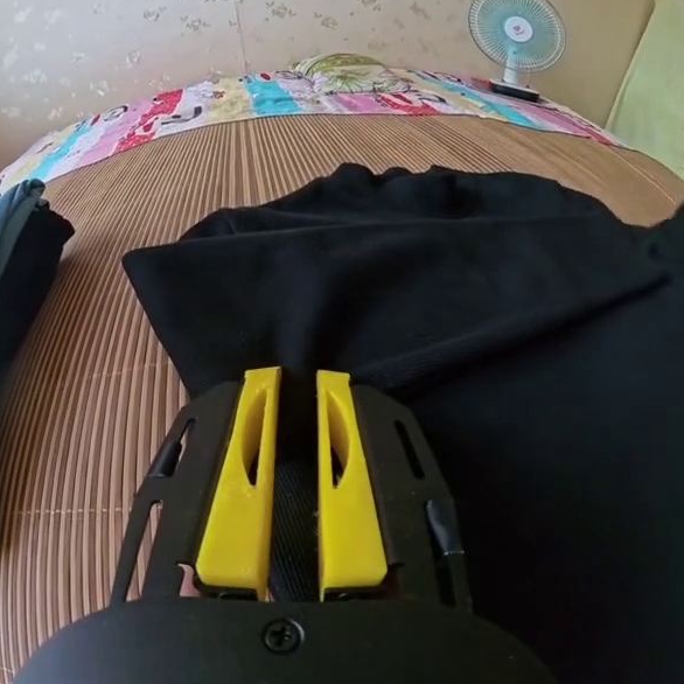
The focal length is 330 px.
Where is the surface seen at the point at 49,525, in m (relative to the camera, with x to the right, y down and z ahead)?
(-0.175, 0.108, 0.126)

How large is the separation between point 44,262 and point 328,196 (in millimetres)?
321

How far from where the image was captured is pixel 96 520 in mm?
135

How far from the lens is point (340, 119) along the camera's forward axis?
2.097ft

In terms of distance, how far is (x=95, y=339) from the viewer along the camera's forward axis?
0.223 metres

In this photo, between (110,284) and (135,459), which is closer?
(135,459)

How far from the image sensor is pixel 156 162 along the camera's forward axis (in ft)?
1.623

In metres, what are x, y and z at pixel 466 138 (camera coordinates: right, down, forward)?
(0.260, -0.414, 0.585)

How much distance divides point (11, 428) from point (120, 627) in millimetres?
253

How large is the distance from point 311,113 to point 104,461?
2.656 feet

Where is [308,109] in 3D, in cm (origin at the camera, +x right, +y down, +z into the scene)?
(-6.7, -60.9, 74.5)

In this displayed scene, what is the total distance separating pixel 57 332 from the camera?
0.753 feet

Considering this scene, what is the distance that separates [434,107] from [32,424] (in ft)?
3.487

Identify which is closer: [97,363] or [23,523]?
[23,523]

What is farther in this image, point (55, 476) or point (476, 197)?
point (476, 197)

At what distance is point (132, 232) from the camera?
329 mm

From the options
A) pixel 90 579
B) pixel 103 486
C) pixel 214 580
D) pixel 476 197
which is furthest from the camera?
pixel 476 197

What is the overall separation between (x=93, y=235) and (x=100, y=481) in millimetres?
340

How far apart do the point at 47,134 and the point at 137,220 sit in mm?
1562

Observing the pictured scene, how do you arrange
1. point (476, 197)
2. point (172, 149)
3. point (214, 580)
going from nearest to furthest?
point (214, 580)
point (476, 197)
point (172, 149)

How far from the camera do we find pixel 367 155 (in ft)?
1.564

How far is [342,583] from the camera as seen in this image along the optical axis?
0.187ft

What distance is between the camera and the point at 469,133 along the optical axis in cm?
61.5
